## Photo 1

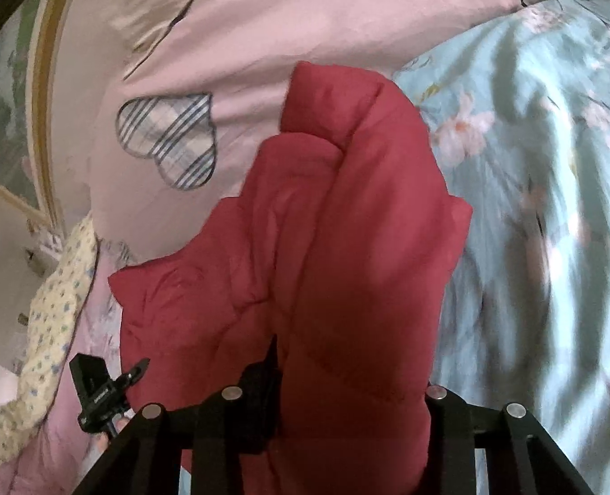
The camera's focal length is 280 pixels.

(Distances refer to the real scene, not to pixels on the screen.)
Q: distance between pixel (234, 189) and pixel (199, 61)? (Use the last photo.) 0.234m
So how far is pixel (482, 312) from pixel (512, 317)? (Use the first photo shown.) 0.023m
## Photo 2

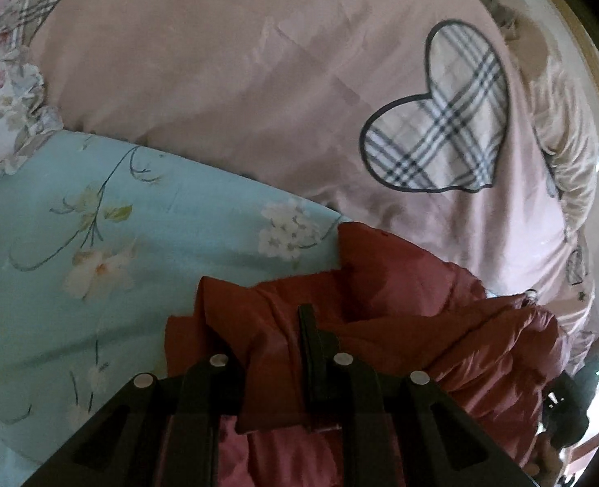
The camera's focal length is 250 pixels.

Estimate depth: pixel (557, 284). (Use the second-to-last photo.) 0.104m
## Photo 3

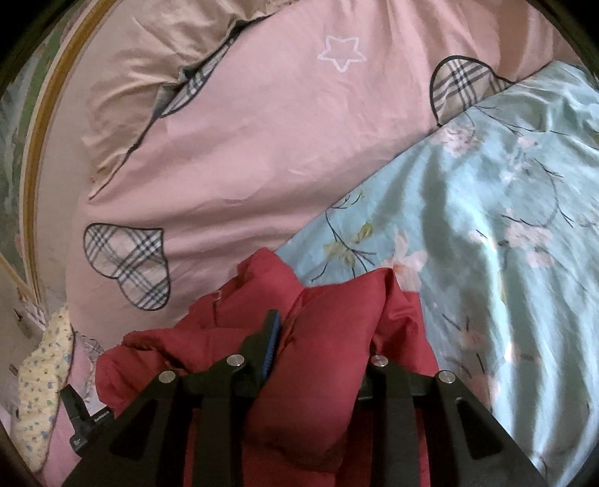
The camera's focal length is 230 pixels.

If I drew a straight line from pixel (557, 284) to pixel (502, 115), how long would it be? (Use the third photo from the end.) 0.145m
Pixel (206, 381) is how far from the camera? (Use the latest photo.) 0.067m
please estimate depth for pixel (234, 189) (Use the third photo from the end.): 0.466m
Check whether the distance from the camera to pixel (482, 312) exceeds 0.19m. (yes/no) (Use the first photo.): no
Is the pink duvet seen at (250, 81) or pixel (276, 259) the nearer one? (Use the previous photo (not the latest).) the pink duvet seen at (250, 81)
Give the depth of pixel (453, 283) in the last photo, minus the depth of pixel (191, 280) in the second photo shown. -0.034m
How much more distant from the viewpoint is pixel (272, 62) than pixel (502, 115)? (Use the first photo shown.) 0.106m
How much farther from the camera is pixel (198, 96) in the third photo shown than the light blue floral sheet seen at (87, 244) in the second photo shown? 0.047m
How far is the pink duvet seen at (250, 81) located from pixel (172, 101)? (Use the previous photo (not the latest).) 0.079m
